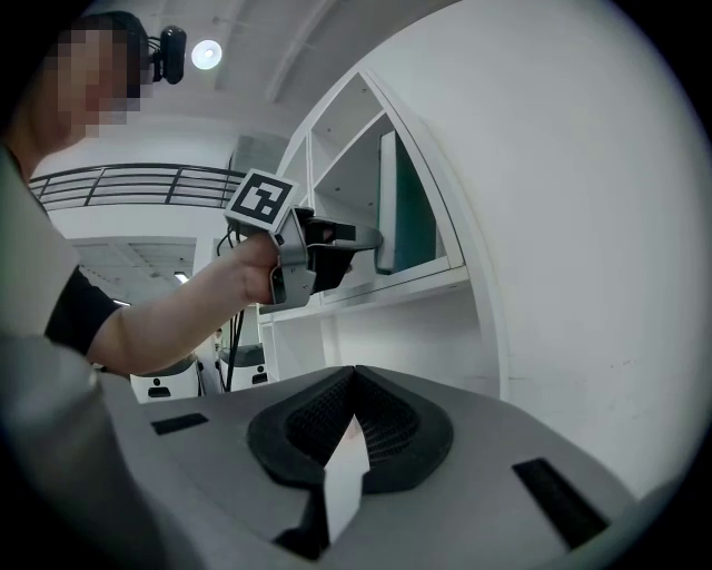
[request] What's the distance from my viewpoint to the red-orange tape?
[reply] I can't find the red-orange tape in this picture.
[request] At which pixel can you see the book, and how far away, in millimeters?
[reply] [406, 212], 227 millimeters
